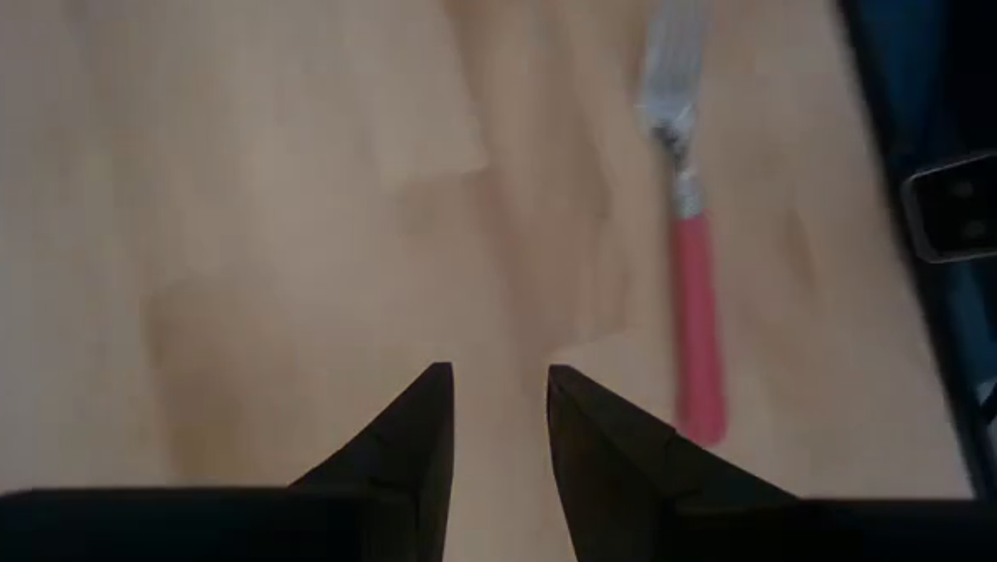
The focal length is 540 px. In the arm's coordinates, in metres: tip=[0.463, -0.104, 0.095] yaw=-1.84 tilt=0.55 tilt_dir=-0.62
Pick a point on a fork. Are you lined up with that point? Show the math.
Fork: at (679, 26)
Spot straight below the gripper: (438, 393)
Gap right in the image ≈ 0.111 m
Gap up in the image ≈ 0.168 m
Image right, in the arm's axes = (cos(yaw), sin(yaw)) = (cos(-1.84), sin(-1.84)) = (-0.266, -0.964)
Image up, in the arm's axes = (-sin(yaw), cos(yaw)) = (0.964, -0.266)
Move = gap right × image right + gap up × image up = 0.111 × (-0.266, -0.964) + 0.168 × (0.964, -0.266) = (0.132, -0.152) m
Target = tip + move = (0.463, -0.104) + (0.132, -0.152) = (0.595, -0.256) m
Distance to move = √(0.132² + (-0.152)²) = 0.201 m
Lined up (within 0.02 m)? 0.201 ≥ 0.02, so no
